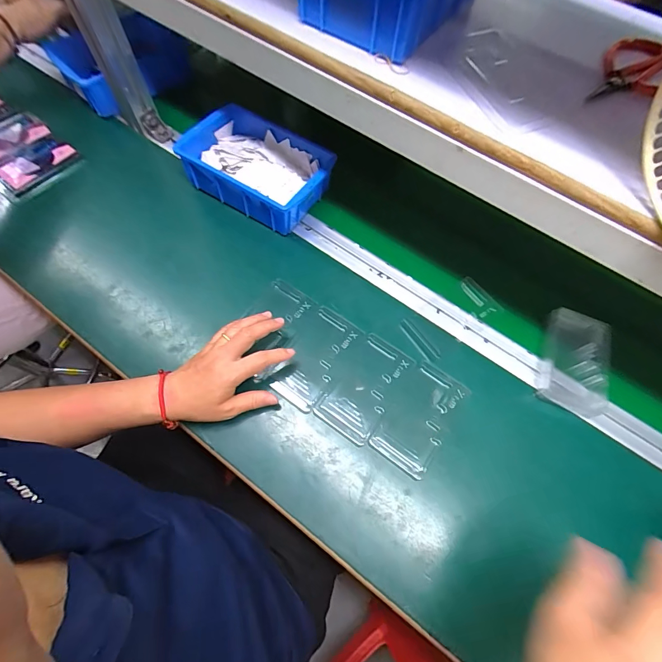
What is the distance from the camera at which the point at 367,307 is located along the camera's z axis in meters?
0.481

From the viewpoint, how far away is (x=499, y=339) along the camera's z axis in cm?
48.1

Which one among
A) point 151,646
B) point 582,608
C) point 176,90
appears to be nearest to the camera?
point 151,646

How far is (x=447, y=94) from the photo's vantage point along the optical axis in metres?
0.383

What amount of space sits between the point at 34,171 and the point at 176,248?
253 mm

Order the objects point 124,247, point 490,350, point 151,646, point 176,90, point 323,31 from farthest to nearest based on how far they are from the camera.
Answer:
1. point 176,90
2. point 124,247
3. point 490,350
4. point 323,31
5. point 151,646

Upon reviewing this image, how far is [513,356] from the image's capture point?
47.2 centimetres

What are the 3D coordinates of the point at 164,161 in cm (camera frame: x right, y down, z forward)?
(-27.0, -27.5, 58.1)

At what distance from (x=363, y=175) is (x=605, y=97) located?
30.1 centimetres

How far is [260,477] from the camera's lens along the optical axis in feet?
1.319

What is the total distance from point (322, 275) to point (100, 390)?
29.7cm

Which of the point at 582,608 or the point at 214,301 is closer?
the point at 582,608

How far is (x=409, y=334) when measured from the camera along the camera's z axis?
472 millimetres

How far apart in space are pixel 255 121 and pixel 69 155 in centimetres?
29.8

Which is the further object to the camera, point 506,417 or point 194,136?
point 194,136

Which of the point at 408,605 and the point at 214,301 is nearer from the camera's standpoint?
the point at 408,605

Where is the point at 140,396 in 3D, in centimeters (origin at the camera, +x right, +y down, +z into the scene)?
(-20.4, 7.0, 38.4)

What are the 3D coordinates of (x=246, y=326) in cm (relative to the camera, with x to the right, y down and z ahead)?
(-9.7, -0.5, 40.9)

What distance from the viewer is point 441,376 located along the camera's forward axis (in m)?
0.448

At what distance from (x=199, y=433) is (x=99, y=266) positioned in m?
0.309

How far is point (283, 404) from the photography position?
0.431 meters

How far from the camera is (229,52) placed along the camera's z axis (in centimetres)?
39.6

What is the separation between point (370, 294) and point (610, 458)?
344 millimetres
